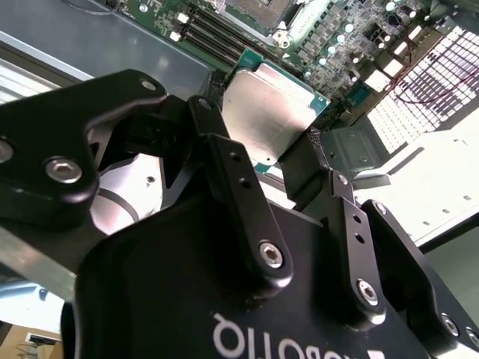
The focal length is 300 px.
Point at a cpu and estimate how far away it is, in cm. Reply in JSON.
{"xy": [271, 108], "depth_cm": 14.8}
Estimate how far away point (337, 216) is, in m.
0.101
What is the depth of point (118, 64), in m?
0.340
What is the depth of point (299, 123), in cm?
15.4
